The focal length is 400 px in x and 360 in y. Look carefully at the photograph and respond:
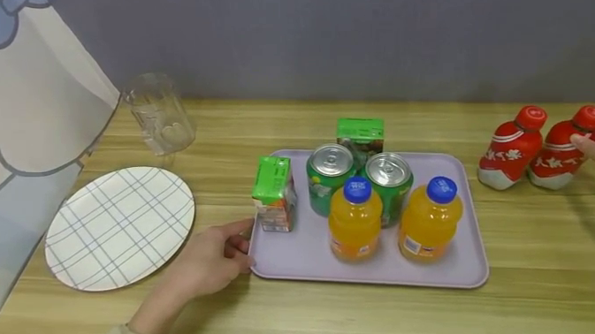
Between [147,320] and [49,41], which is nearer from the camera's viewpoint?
[147,320]

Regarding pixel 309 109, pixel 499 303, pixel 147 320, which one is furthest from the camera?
pixel 309 109

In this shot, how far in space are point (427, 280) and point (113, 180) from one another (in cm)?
47.7

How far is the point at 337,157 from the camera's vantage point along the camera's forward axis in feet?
1.65

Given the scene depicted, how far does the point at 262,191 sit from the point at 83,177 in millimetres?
328

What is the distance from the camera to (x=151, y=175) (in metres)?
0.64

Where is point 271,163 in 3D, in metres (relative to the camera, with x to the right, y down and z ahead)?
(-0.033, -0.006, 0.511)

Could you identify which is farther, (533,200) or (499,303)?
(533,200)

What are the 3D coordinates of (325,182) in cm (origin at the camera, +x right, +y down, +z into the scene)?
(3.6, 2.0, 51.0)

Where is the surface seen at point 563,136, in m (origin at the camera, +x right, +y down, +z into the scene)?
(0.336, -0.042, 0.491)

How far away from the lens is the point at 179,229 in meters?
0.58

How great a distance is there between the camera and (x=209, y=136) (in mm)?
685

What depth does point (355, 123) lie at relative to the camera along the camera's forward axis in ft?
1.76

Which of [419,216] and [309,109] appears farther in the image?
[309,109]

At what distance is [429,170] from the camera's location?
585mm

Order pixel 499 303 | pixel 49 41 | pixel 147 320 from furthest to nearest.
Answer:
pixel 49 41 → pixel 499 303 → pixel 147 320

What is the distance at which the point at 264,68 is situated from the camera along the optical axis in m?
0.64

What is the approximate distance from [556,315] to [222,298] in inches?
15.41

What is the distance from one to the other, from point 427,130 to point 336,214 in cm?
28.6

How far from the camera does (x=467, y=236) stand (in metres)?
0.54

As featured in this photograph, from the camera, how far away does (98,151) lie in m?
0.68

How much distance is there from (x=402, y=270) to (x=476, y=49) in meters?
0.36

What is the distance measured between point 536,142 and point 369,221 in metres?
0.25
